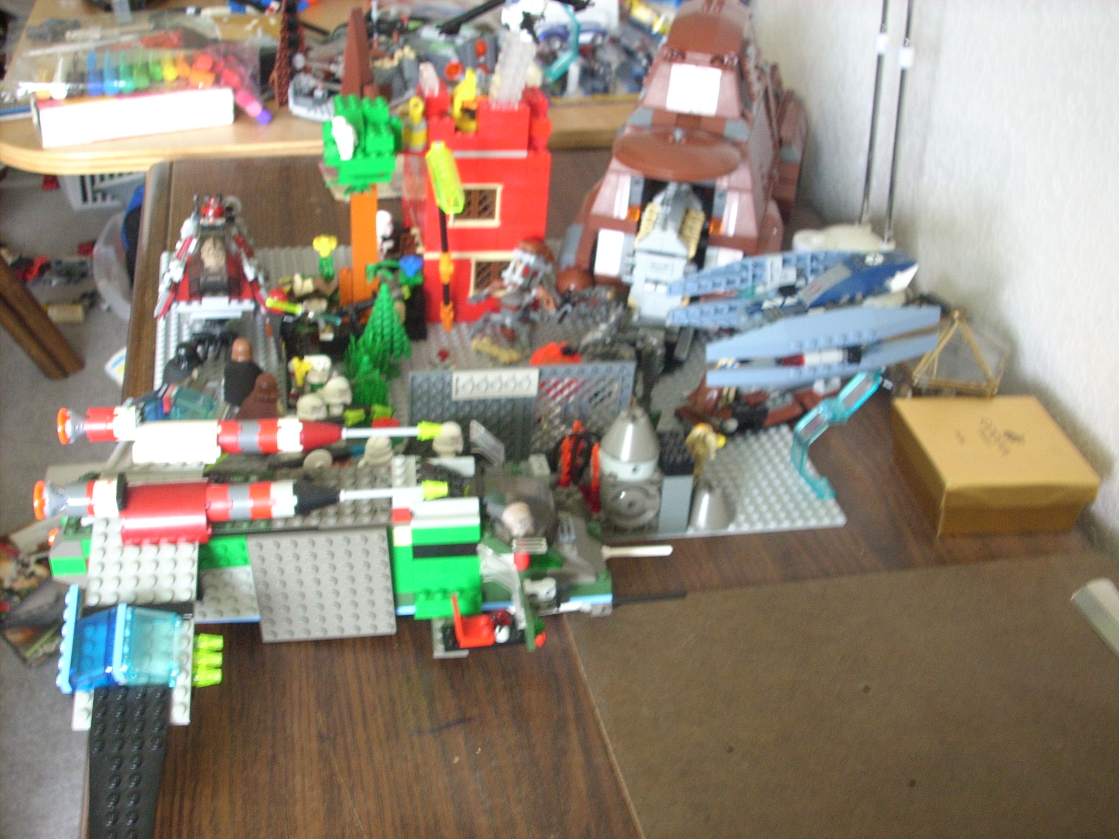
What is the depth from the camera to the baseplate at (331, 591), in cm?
70.0
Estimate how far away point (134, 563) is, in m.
0.669
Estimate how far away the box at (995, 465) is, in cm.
87.7
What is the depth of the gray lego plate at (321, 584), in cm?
70.0
